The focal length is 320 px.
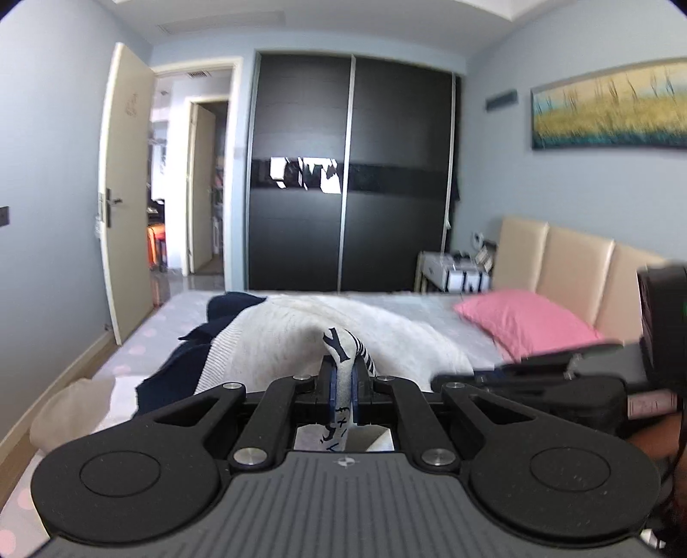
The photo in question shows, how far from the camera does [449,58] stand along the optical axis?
220.5cm

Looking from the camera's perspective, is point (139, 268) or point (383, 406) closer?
point (383, 406)

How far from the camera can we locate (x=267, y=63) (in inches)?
83.28

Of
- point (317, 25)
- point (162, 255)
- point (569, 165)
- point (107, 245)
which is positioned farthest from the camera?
point (162, 255)

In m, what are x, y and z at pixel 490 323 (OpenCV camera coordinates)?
(0.637, 0.157, 1.315)

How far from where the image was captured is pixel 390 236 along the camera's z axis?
8.784 ft

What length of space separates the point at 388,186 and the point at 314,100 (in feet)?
3.13

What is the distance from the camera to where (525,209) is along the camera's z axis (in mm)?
1753

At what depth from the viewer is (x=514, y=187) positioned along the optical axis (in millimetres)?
1850

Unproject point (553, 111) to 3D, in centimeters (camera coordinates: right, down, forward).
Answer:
(118.6, -101.0, 134.4)

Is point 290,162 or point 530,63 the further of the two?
point 290,162

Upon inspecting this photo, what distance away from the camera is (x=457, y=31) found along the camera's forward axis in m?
1.76

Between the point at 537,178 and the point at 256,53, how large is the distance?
7.561 feet

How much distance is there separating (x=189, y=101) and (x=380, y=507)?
4050 millimetres

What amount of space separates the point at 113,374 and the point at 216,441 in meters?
1.11

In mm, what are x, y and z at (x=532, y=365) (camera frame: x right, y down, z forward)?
(139, 58, 207)

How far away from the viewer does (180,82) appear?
110.71 inches

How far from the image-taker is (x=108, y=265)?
171.8cm

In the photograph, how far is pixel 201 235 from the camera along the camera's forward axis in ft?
12.80

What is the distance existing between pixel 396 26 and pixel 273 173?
157.6cm

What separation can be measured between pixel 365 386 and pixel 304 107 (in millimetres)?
2656

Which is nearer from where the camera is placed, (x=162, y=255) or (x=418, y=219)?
(x=418, y=219)

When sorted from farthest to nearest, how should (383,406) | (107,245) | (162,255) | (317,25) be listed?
(162,255), (317,25), (107,245), (383,406)
